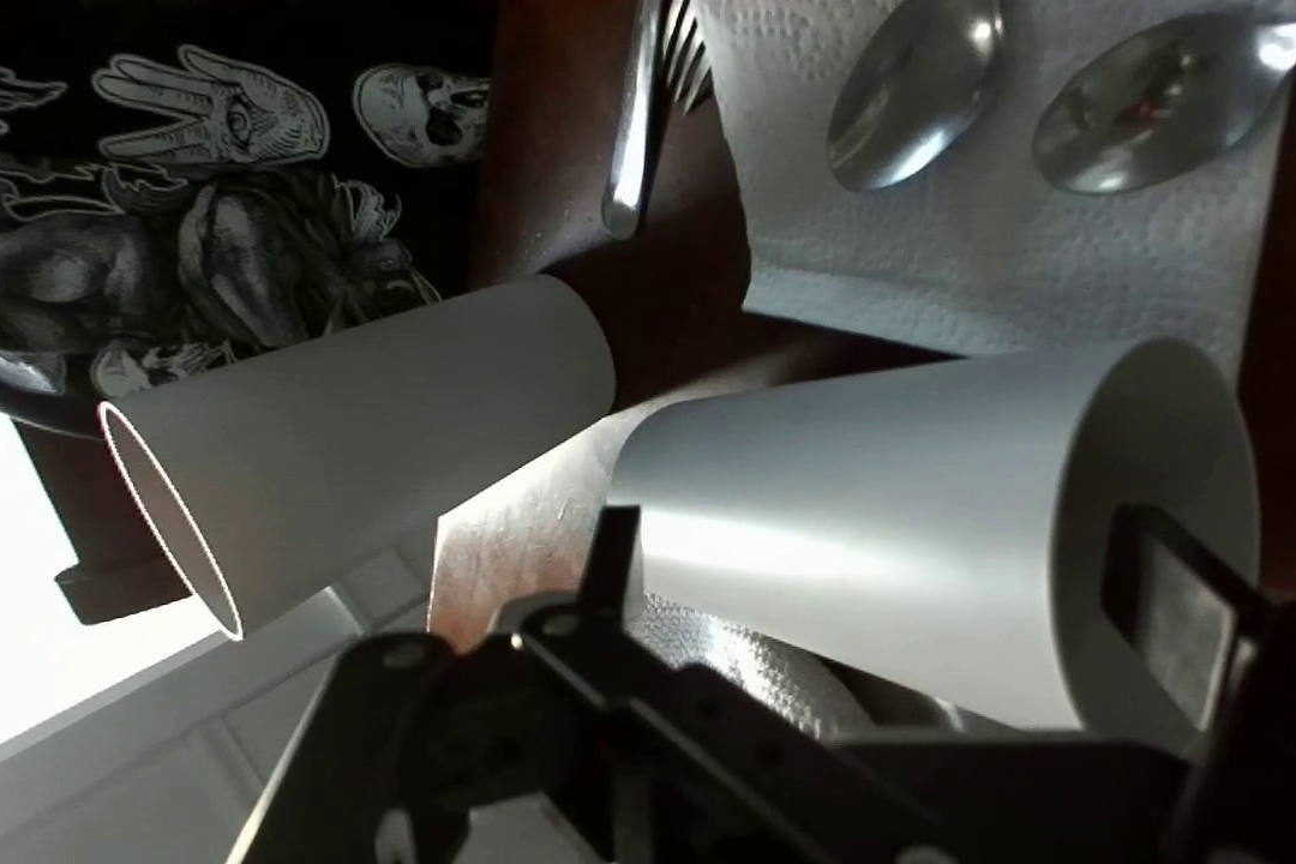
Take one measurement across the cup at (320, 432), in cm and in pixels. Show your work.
Actual size ~ 18.0 cm
Edge pixels: (154, 531), (566, 287)
Size in the image = sqrt((566 - 154)**2 + (531 - 287)**2) = 479 px
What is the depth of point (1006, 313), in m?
0.231
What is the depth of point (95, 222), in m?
0.367
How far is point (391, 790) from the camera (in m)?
0.086
